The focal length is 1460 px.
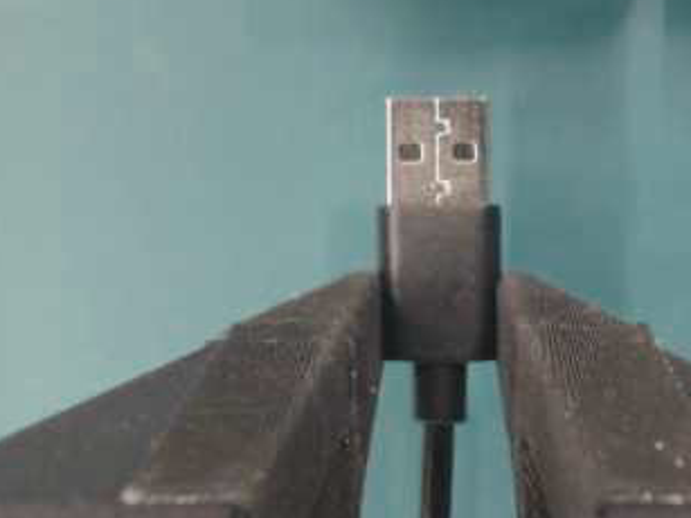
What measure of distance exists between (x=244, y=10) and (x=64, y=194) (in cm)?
3.4

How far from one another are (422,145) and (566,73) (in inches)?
1.40

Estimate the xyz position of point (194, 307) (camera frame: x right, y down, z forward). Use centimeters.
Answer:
(-2.0, 0.6, 19.4)

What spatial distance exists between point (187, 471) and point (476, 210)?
0.264ft

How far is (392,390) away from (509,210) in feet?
0.093

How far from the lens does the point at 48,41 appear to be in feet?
0.639

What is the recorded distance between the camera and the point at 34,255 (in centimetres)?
19.5

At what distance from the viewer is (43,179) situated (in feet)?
0.639

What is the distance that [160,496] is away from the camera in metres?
0.088

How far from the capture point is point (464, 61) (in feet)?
0.636

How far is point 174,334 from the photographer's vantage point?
0.195 meters

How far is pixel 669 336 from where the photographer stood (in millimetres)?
193

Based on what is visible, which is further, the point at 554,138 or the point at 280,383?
the point at 554,138

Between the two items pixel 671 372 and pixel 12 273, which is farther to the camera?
pixel 12 273

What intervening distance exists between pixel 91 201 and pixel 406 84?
0.044 m

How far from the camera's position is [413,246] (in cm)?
16.7

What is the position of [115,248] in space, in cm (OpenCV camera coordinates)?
(-3.0, -0.1, 19.5)

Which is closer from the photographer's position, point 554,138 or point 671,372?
point 671,372

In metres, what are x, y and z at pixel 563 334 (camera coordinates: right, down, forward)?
(0.019, 0.007, 0.128)

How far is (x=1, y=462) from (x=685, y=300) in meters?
0.120

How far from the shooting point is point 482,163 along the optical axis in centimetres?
16.6
